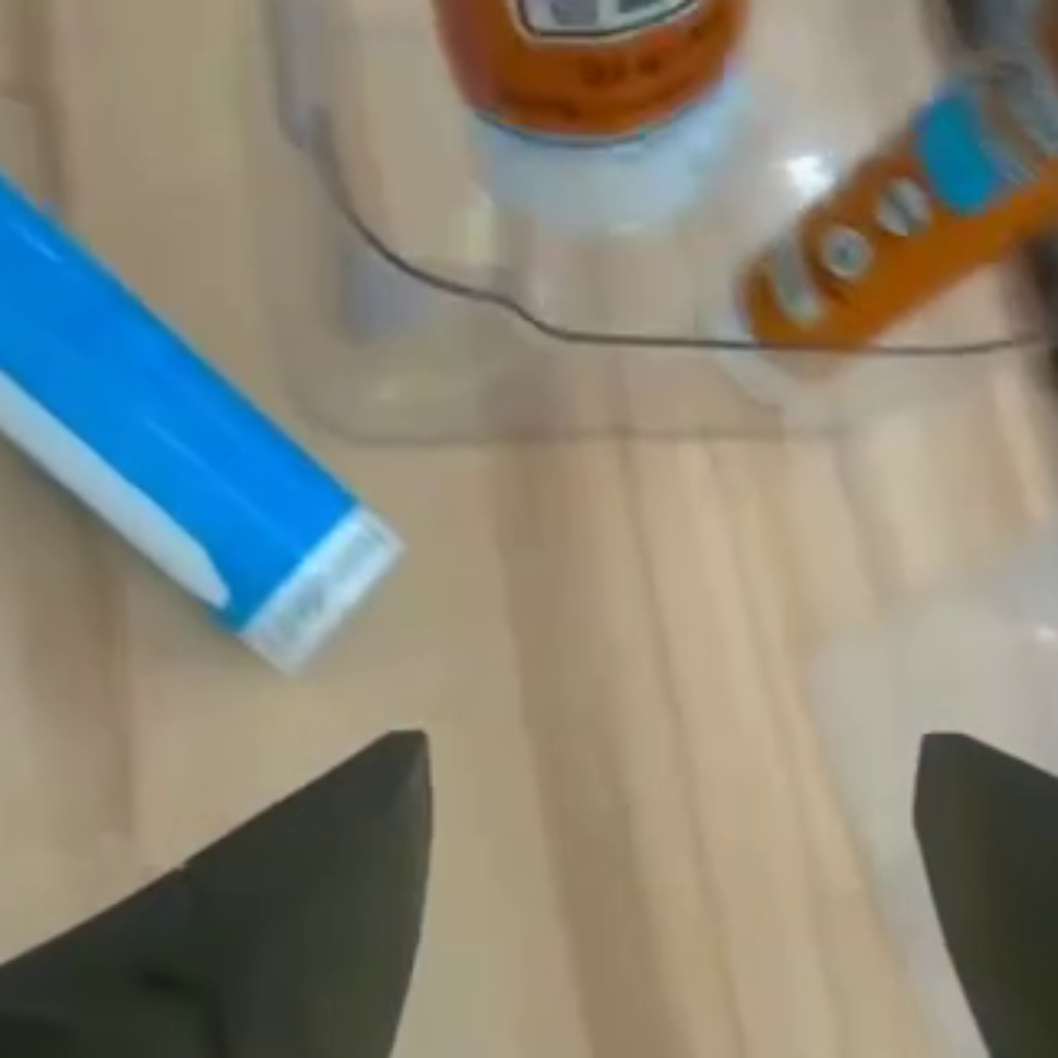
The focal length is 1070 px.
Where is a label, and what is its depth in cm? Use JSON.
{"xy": [581, 70], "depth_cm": 15.2}
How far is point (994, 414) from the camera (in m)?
0.444
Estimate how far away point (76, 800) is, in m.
0.266
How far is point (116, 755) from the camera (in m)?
0.272
